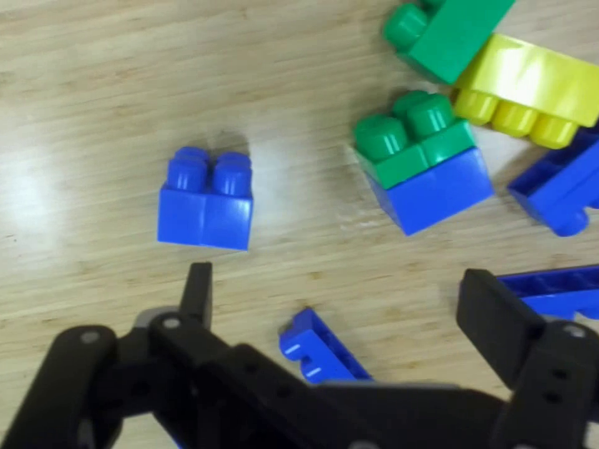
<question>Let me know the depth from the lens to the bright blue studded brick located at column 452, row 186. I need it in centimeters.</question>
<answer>Roughly 30.8 cm from the viewpoint.</answer>
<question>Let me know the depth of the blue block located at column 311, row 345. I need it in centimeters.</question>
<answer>Roughly 38.5 cm from the viewpoint.</answer>
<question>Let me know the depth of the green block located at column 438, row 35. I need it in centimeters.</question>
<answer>Roughly 29.8 cm from the viewpoint.</answer>
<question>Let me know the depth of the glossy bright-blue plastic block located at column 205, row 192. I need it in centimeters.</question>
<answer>Roughly 31.3 cm from the viewpoint.</answer>
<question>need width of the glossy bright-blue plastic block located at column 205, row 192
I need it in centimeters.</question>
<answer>It measures about 6.3 cm.</answer>
